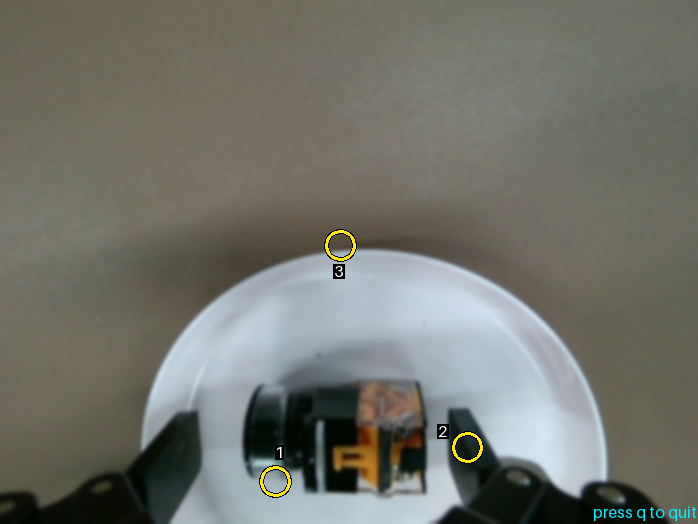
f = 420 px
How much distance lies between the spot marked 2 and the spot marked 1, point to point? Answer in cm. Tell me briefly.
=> It's about 10.3 centimetres.
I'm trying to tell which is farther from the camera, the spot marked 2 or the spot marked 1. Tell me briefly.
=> It's the spot marked 1.
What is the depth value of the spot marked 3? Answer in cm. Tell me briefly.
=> 17.3 centimetres, roughly.
